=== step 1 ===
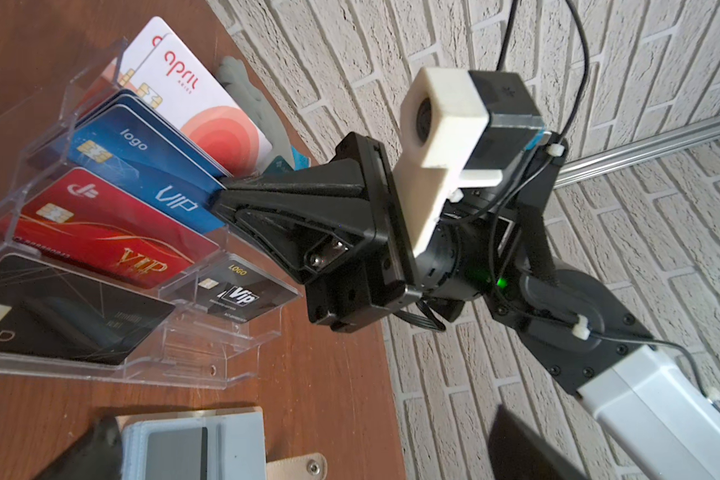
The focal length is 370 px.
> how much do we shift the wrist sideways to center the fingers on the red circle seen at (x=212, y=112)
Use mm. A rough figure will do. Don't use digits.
forty-seven millimetres to the left
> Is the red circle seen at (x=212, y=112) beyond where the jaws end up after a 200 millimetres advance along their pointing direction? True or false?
false
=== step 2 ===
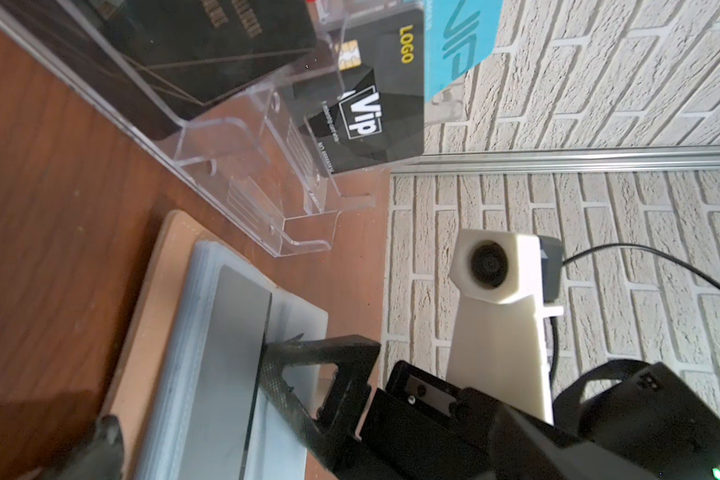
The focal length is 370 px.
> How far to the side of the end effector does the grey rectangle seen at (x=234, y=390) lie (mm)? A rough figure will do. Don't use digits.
twenty-six millimetres to the left
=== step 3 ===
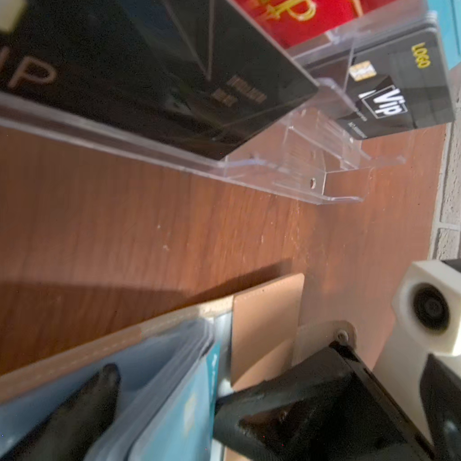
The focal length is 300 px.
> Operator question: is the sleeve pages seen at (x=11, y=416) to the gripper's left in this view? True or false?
true
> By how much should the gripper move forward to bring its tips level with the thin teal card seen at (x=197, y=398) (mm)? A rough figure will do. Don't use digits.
nine millimetres
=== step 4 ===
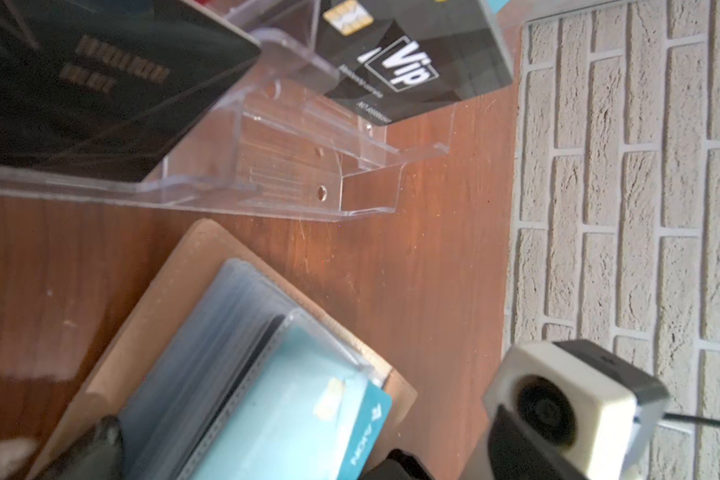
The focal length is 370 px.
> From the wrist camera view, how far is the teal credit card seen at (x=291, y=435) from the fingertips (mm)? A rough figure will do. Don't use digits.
seven millimetres
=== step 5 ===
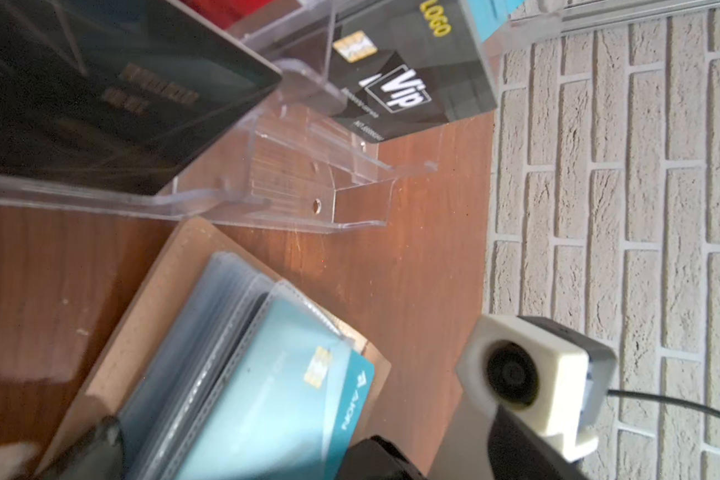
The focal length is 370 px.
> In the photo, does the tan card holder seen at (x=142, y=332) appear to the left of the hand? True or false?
true
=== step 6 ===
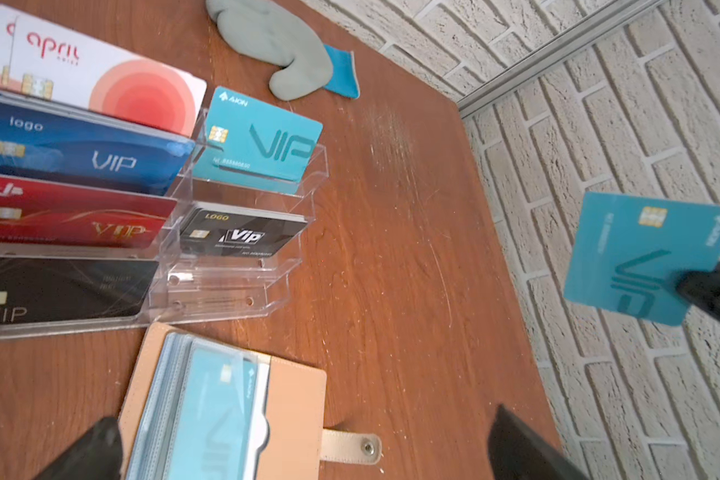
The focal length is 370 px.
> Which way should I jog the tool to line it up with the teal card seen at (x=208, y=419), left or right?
left
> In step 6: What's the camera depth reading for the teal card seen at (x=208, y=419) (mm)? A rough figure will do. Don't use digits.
two hundred forty-eight millimetres
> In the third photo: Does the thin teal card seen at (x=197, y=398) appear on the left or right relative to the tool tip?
left
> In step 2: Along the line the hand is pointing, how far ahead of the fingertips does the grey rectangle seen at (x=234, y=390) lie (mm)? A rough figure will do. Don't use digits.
thirty-six millimetres
